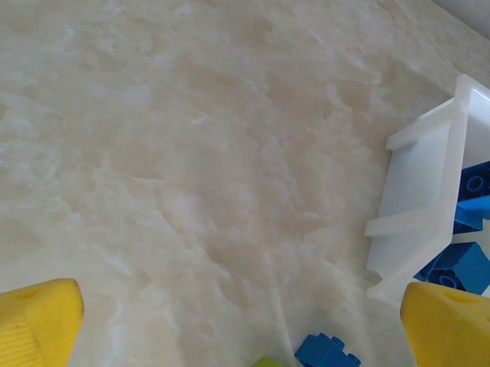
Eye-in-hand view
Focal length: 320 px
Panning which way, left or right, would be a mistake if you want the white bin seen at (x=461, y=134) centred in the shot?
left
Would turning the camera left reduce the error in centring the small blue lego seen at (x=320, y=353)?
no
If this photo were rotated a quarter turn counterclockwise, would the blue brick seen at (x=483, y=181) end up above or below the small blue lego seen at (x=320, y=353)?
above
